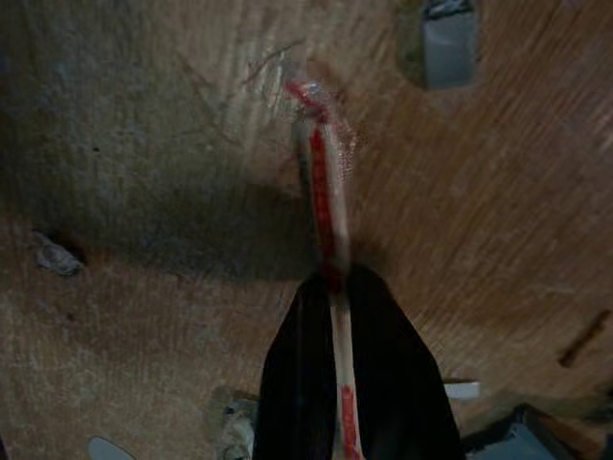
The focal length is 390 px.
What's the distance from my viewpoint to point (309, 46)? 0.074 m.
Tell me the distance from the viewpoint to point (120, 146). 0.090 m.
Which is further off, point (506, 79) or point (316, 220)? Point (316, 220).
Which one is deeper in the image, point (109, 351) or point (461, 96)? Point (109, 351).
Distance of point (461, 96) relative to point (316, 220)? 0.041 m.
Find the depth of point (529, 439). 0.117 m.
